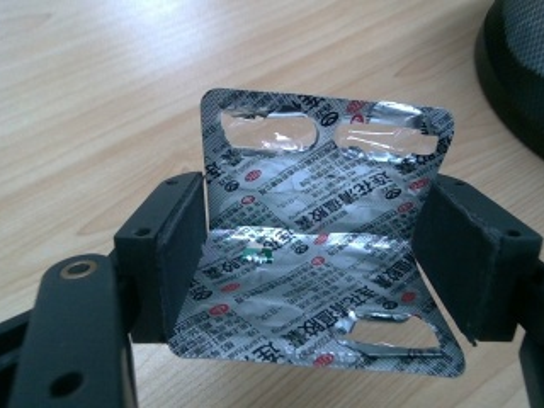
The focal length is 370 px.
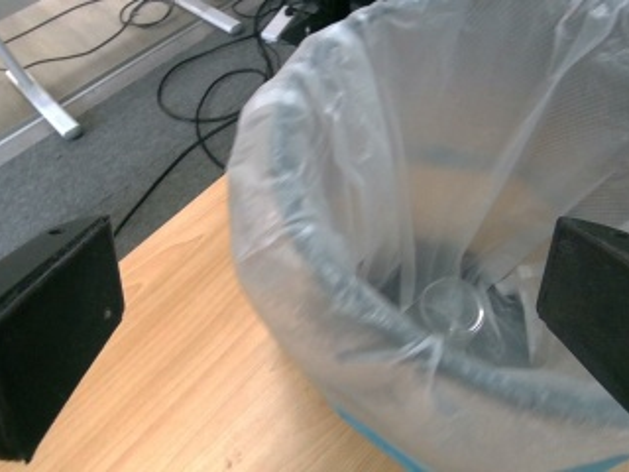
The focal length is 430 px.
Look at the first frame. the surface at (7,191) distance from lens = 205 millimetres.
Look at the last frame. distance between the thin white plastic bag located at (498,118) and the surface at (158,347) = 362 millimetres.
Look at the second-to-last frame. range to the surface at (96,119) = 227 millimetres.
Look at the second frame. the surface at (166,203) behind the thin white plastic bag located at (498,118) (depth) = 1004 millimetres.
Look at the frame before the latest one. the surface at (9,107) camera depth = 230 millimetres.
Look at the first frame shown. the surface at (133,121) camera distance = 227 millimetres.
